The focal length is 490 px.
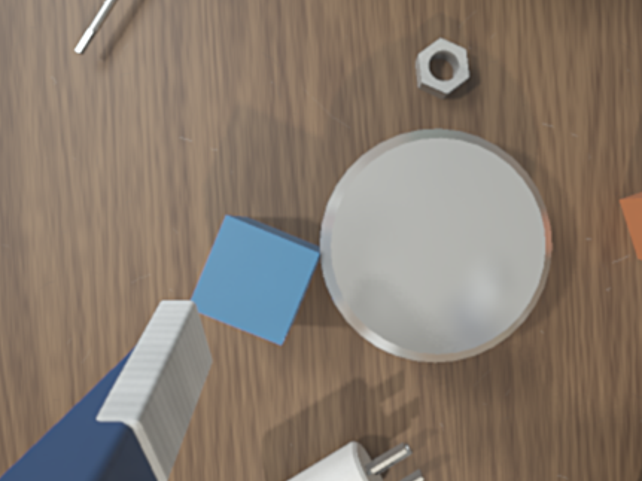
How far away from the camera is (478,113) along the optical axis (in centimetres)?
20.4

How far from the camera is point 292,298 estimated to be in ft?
0.577

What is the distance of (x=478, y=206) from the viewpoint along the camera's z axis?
0.171 m

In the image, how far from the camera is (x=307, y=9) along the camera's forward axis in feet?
0.679

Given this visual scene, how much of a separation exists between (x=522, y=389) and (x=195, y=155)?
0.560ft

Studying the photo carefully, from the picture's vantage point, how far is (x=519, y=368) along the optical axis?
0.207 m

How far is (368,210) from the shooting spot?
173 millimetres

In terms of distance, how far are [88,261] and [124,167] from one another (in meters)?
0.041

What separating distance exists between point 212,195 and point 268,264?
5.2 centimetres

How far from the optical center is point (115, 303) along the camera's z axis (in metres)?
0.215

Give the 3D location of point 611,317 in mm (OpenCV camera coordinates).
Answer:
(126, 34, 204)

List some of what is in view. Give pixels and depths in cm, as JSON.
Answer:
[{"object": "charger", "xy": [346, 478], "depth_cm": 18.6}, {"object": "cube", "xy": [255, 277], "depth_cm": 17.6}, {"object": "nut", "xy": [447, 55], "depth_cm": 20.0}, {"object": "can", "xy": [435, 244], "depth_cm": 17.3}]

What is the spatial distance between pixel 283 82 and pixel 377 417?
0.483 ft

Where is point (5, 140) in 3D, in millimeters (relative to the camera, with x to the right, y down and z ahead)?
(-128, -41, 215)

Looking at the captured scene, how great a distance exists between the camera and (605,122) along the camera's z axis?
0.662 feet
